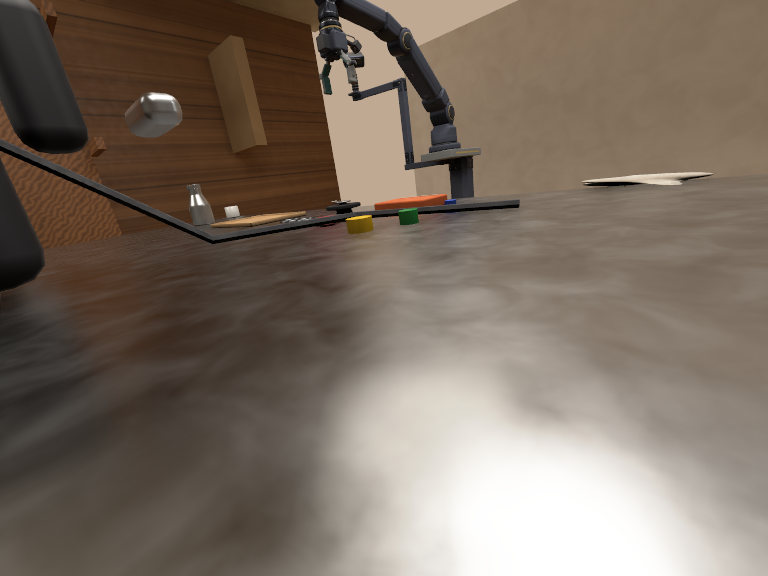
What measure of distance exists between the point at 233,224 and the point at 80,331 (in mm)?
908

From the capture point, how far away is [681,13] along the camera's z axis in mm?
3968

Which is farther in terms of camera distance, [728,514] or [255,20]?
[255,20]

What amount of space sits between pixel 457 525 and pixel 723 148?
6.127 m

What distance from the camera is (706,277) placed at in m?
0.201

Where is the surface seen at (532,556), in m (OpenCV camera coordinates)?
(0.033, 0.060, 0.073)

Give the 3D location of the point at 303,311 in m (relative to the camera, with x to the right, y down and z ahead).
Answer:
(-0.060, 0.017, 0.242)

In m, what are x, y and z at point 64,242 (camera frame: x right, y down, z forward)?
(-2.422, -0.345, 2.472)

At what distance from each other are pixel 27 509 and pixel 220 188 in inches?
170.23

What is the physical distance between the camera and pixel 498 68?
17.805ft

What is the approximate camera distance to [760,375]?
0.116m

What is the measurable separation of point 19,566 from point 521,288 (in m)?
0.248

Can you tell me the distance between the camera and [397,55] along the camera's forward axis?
1.106m

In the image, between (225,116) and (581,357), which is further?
(225,116)

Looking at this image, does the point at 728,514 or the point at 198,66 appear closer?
the point at 728,514

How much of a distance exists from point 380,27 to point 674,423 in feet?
4.082

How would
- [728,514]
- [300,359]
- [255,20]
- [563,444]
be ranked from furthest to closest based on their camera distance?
1. [255,20]
2. [300,359]
3. [563,444]
4. [728,514]

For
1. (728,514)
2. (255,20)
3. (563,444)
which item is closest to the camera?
(728,514)

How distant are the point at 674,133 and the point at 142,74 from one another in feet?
20.763

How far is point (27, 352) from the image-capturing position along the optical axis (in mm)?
241

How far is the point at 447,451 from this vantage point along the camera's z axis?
103 mm

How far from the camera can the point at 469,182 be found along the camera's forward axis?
1.472m

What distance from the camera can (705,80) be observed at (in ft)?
13.180
